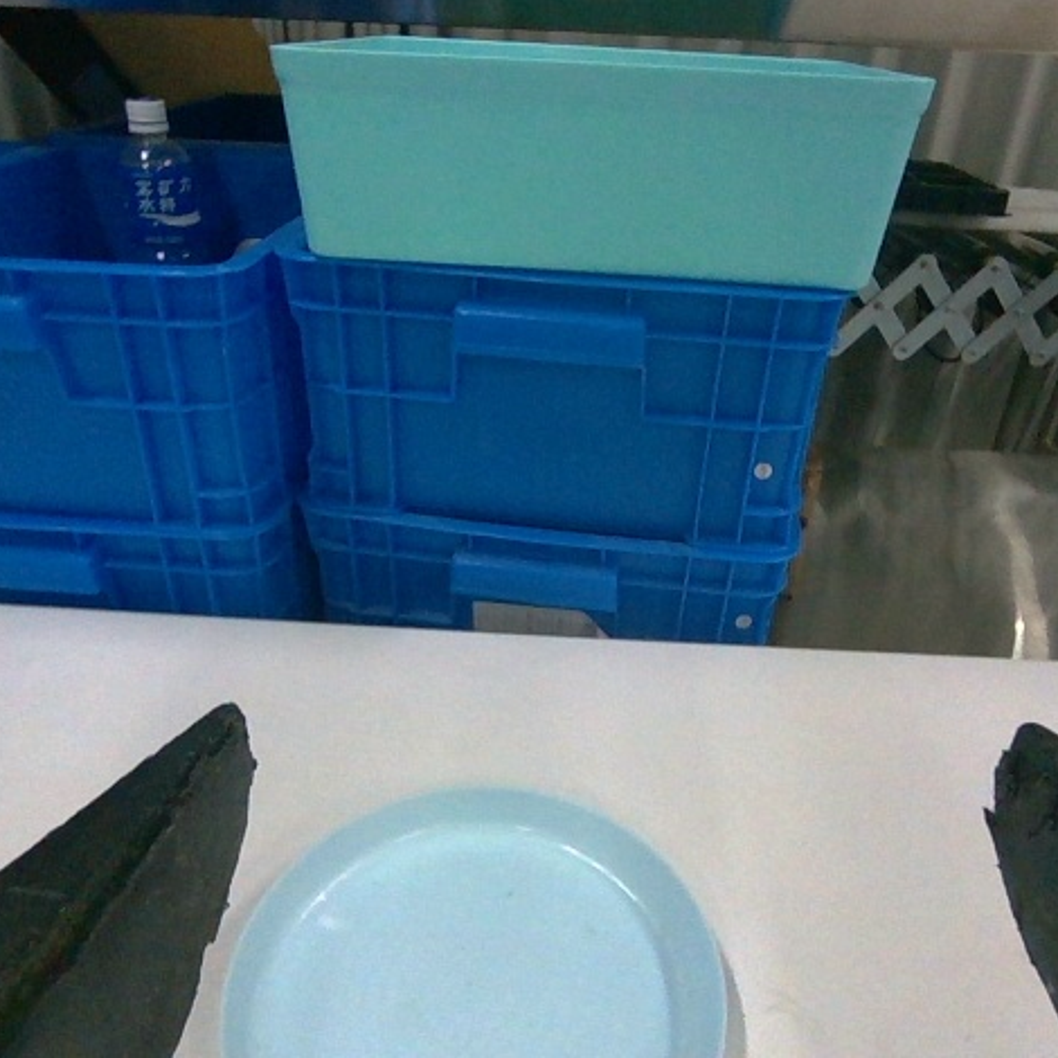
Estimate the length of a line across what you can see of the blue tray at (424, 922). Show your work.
True size ≈ 18.5 cm
Opposite edges: (246, 922), (705, 922)
Apparent size = 705 - 246 = 459 px
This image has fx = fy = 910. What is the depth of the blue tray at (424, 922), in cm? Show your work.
Distance from the camera = focal length · true size / apparent size = 910 · 18.5 / 459 = 36.7 cm
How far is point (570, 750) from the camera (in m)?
0.467
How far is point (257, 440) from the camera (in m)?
0.531
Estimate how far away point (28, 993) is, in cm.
6.3
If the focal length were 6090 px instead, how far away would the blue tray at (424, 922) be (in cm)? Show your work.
Distance from the camera = focal length · true size / apparent size = 6090 · 18.5 / 459 = 245.5 cm
